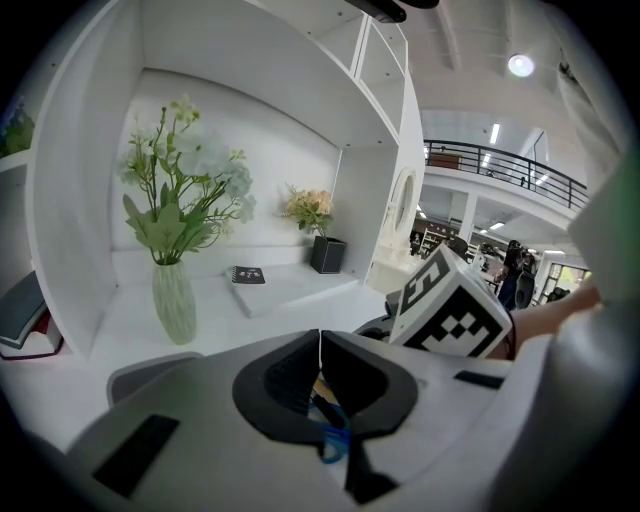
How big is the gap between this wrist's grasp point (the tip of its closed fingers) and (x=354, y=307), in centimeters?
31.0

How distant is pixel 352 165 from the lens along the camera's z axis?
1.733 ft

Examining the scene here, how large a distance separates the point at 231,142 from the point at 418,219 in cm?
702.0

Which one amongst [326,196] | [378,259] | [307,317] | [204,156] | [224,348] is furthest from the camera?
[378,259]

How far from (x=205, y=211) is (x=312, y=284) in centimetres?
33.3

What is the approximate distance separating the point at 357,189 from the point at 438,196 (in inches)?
197.52

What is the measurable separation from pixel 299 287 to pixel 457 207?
539.9 centimetres

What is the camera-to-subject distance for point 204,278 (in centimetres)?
34.3

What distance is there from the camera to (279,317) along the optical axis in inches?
11.36

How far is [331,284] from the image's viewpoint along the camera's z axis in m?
0.46

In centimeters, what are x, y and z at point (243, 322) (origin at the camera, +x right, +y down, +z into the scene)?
(-14.2, 12.4, 24.8)

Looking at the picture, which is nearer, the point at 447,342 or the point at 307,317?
the point at 447,342

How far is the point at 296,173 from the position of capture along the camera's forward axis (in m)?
0.47

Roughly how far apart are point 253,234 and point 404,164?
1373mm

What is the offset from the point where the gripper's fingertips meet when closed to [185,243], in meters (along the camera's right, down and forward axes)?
(-0.168, -0.068, 0.034)

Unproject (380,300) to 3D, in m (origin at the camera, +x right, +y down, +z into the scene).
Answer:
(0.197, 0.148, 0.467)

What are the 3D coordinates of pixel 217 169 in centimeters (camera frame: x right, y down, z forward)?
(-9.6, -8.1, 11.4)

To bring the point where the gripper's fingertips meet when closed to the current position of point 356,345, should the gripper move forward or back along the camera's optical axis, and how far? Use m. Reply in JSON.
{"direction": "back", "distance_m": 0.028}

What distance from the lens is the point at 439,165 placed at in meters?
3.07

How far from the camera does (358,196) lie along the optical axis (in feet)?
1.74

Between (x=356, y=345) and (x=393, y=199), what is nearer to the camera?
(x=356, y=345)

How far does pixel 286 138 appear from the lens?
1.301ft

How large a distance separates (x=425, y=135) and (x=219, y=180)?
597.1cm

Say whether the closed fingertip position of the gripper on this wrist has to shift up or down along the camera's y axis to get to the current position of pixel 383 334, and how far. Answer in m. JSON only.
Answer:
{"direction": "down", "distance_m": 0.035}

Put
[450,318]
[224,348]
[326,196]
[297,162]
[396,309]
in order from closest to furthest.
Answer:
[450,318]
[396,309]
[224,348]
[297,162]
[326,196]

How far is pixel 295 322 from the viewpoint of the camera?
28.6 cm

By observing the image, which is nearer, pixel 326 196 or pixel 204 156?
pixel 204 156
